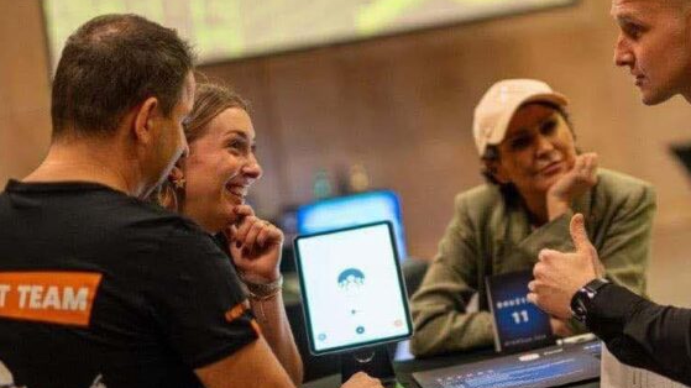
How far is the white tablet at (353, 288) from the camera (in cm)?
182.0
